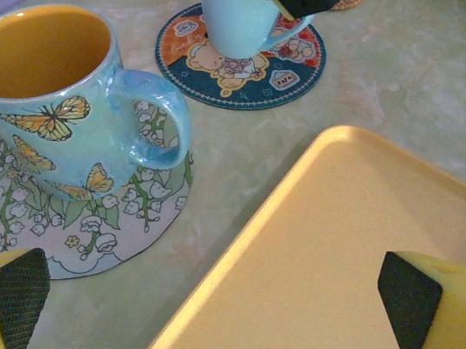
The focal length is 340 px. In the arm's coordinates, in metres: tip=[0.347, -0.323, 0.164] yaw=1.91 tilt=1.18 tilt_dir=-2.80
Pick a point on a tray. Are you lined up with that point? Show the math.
Tray: pixel (348, 226)
Where the gripper would land if lowered straight down: (211, 333)
Offset right in the image ~ 0.099 m
Offset up in the image ~ 0.070 m
Image right, in the arm's axes = (cos(yaw), sin(yaw)) = (cos(1.91), sin(1.91)) = (-0.333, 0.943)
Image up, in the arm's axes = (-sin(yaw), cos(yaw)) = (-0.943, -0.333)
Move = offset right * image right + offset up * image up = 0.099 * (-0.333, 0.943) + 0.070 * (-0.943, -0.333) = (-0.099, 0.070) m
Goal = tip + move = (0.347, -0.323) + (-0.099, 0.070) = (0.248, -0.253) m
Length of the move = sqrt((-0.099)**2 + 0.070**2) = 0.121 m
Lined up (within 0.02 m)? 0.121 >= 0.02, so no
